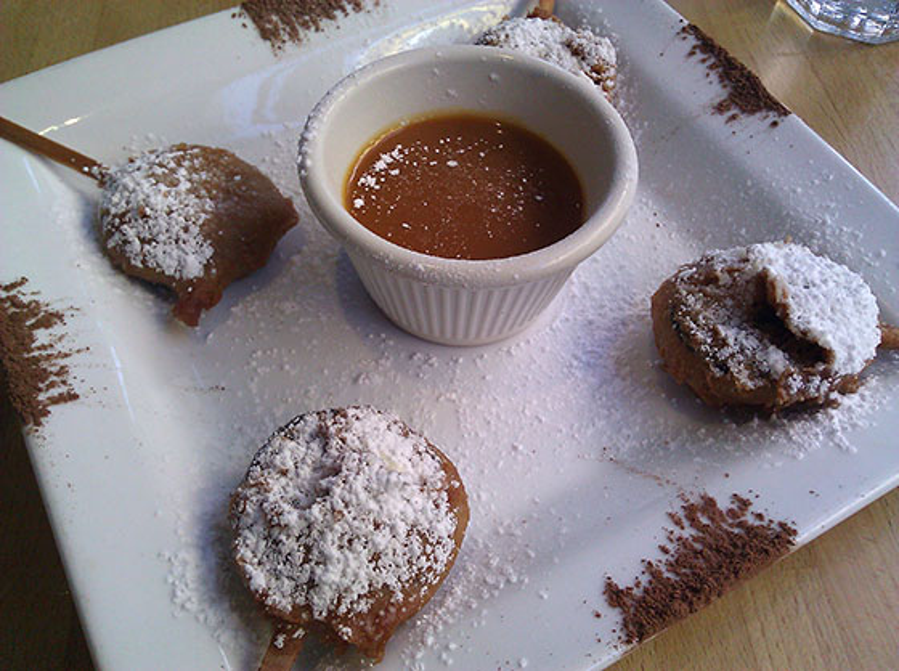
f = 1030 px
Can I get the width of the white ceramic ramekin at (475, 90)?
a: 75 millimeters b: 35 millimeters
a
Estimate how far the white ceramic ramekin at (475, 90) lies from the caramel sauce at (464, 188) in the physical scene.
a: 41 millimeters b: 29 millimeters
b
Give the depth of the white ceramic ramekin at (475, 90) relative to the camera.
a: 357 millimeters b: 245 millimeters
b
